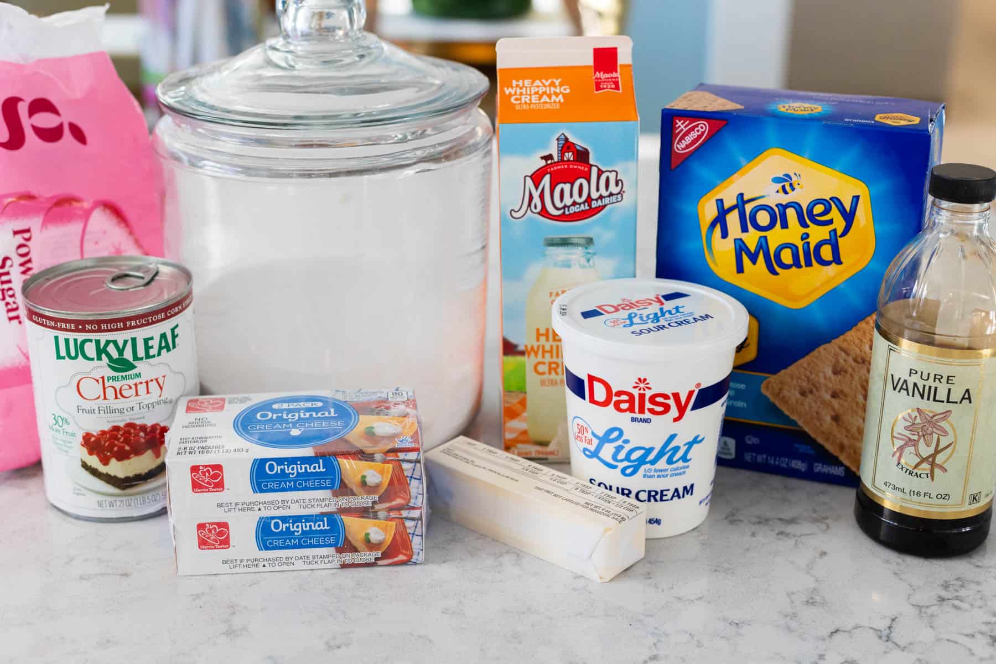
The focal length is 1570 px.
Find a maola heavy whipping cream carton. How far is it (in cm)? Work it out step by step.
Location: (558, 210)
Edges: (534, 458), (579, 37)
Size in pixels = sqrt((579 - 534)^2 + (458 - 37)^2) = 423 px
Physical size: about 21.6 cm
Depth = focal length * physical size / size in pixels = 1570 * 21.6 / 423 = 80.2 cm
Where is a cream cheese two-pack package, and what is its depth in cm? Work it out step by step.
Location: (296, 480)
Edges: (169, 488), (421, 474)
Size in pixels = sqrt((421 - 169)^2 + (488 - 474)^2) = 252 px
Physical size: about 12.0 cm
Depth = focal length * physical size / size in pixels = 1570 * 12.0 / 252 = 74.8 cm
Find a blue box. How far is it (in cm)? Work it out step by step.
Location: (791, 234)
Edges: (761, 470), (806, 94)
Size in pixels = sqrt((806 - 761)^2 + (470 - 94)^2) = 379 px
Physical size: about 19.2 cm
Depth = focal length * physical size / size in pixels = 1570 * 19.2 / 379 = 79.5 cm
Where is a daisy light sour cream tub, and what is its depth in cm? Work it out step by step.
Location: (649, 390)
Edges: (639, 279), (662, 535)
Size in pixels = sqrt((662 - 639)^2 + (535 - 279)^2) = 257 px
Physical size: about 12.5 cm
Depth = focal length * physical size / size in pixels = 1570 * 12.5 / 257 = 76.4 cm
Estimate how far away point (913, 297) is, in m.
0.74
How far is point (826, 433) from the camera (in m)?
0.82
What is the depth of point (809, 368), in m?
0.81
